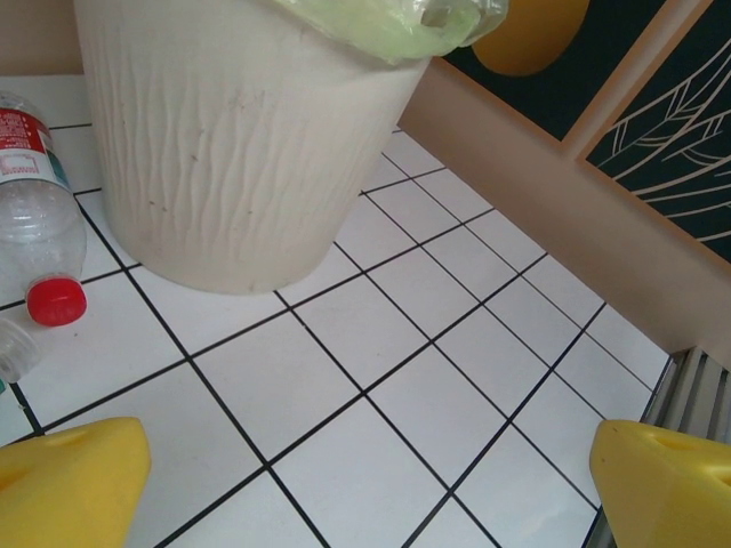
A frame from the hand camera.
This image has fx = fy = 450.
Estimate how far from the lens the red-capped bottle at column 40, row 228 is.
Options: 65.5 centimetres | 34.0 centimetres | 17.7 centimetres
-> 34.0 centimetres
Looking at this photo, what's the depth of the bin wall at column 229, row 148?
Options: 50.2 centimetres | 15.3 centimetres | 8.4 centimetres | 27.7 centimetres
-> 27.7 centimetres
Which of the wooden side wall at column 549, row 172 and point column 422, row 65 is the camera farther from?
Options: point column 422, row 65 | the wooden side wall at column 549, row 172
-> the wooden side wall at column 549, row 172
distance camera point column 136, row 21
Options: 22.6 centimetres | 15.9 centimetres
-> 22.6 centimetres
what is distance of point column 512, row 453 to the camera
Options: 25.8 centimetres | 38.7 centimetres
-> 38.7 centimetres
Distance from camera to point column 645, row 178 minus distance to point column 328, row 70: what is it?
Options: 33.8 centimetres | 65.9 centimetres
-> 33.8 centimetres
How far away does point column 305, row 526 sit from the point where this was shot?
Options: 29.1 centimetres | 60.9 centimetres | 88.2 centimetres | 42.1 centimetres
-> 29.1 centimetres
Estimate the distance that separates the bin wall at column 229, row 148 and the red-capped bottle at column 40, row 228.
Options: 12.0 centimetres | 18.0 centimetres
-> 18.0 centimetres
